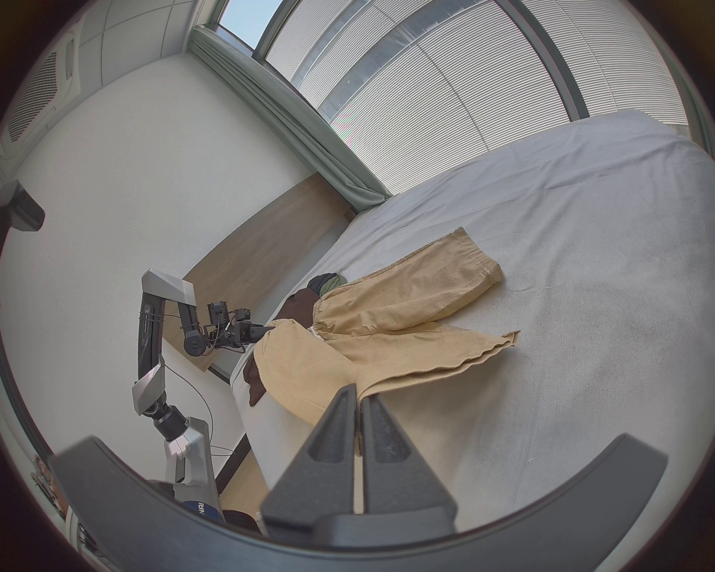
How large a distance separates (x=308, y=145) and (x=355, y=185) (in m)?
0.446

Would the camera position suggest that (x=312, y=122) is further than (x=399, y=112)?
Yes

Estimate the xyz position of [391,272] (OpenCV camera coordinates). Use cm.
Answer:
(8.6, -3.5, 46.7)

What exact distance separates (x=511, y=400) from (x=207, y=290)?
117.4 centimetres

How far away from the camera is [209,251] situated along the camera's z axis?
896mm

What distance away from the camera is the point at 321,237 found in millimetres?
1318

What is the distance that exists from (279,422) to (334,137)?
1.478 meters

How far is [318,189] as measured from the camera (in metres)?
1.346

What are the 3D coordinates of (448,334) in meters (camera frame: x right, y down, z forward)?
(0.133, 0.070, 0.260)

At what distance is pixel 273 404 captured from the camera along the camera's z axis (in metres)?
0.422

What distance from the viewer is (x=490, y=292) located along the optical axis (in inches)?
10.32

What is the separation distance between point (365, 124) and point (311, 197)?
2.053 ft

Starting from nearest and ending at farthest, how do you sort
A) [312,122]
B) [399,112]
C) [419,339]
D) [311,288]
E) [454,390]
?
[454,390] < [419,339] < [311,288] < [399,112] < [312,122]

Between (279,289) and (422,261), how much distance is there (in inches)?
35.77

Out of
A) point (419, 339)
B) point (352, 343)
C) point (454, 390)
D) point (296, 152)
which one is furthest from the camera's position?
point (296, 152)

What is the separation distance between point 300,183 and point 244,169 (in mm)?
408

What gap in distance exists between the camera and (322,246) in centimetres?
131.1

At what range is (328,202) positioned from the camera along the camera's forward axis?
138.9 cm

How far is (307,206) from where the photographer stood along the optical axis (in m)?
1.282

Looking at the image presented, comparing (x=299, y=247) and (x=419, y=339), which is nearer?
(x=419, y=339)

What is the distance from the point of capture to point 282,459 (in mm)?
275

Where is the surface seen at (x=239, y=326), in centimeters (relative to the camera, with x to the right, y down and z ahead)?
(-32.8, 11.1, 48.4)

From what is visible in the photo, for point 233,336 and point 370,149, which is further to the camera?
point 370,149
